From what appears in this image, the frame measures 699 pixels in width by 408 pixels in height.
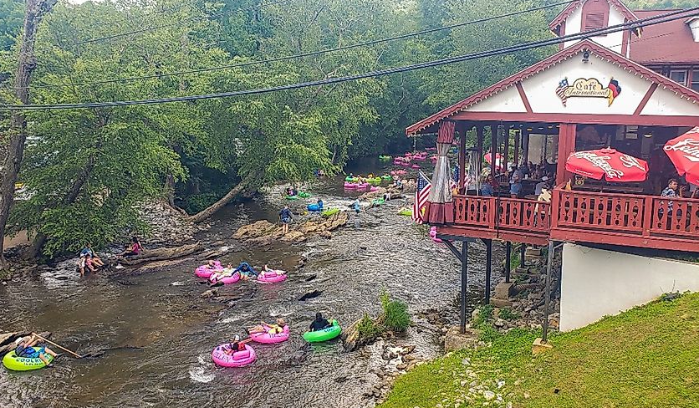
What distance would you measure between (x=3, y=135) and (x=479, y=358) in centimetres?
2292

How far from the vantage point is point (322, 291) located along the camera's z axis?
24.5m

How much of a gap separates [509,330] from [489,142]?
40615 mm

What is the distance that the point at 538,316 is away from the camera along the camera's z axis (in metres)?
18.0

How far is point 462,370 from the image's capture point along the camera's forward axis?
14.6 metres

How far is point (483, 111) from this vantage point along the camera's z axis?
16667 mm

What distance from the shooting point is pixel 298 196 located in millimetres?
45284

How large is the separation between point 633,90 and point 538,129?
11.4 meters

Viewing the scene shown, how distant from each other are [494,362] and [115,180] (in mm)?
21712

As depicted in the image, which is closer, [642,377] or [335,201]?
[642,377]

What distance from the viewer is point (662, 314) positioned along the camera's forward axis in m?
13.3

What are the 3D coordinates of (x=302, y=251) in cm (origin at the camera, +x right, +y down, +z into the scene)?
(-244, 244, 3110)

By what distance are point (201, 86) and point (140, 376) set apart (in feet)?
72.4

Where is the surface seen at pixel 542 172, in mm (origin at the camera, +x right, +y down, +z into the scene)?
(7371, -1200, 22994)

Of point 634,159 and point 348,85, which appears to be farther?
point 348,85

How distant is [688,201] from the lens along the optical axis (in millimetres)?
13799

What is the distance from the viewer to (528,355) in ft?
47.5

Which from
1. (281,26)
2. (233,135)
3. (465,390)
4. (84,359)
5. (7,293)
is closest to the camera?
(465,390)

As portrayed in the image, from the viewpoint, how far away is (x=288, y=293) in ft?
80.5

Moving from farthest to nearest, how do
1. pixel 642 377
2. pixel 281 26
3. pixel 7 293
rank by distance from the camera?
pixel 281 26, pixel 7 293, pixel 642 377

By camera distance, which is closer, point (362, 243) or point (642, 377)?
point (642, 377)

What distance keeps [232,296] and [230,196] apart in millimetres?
17169

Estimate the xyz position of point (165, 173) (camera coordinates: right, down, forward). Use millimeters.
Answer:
(-10155, -1682, 33131)
